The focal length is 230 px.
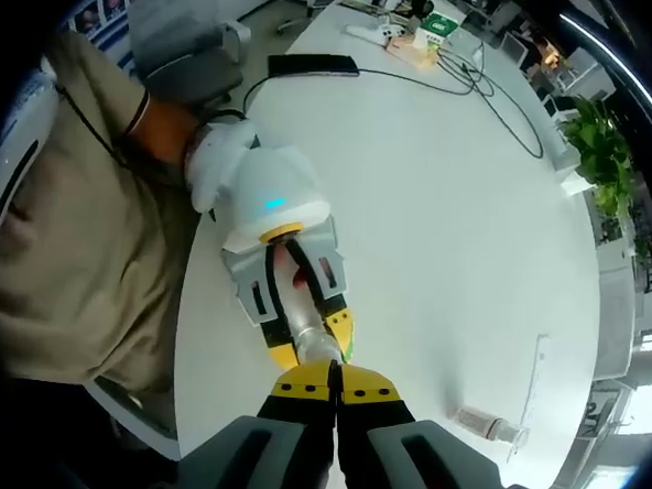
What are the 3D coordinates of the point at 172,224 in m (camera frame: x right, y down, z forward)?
(-0.198, -0.027, 0.253)

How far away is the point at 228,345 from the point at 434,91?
56.6 centimetres

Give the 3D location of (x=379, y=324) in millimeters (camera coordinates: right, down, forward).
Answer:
(57, 86, 236)

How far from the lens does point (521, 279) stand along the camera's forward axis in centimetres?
29.5

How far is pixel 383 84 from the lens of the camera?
1.149ft

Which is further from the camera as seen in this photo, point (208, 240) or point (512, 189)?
point (512, 189)

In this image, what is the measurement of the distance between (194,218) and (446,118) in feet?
1.53

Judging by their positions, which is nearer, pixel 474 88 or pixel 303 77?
pixel 303 77

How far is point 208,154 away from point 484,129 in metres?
0.54

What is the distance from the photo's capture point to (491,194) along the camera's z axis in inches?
12.87

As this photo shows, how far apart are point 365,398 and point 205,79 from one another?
1.10 m

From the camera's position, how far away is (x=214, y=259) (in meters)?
0.22

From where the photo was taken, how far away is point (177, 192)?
281mm

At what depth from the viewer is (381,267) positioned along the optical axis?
0.25 metres

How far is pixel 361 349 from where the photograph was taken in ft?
0.74

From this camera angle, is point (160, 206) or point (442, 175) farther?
point (442, 175)

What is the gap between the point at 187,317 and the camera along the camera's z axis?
0.20 metres
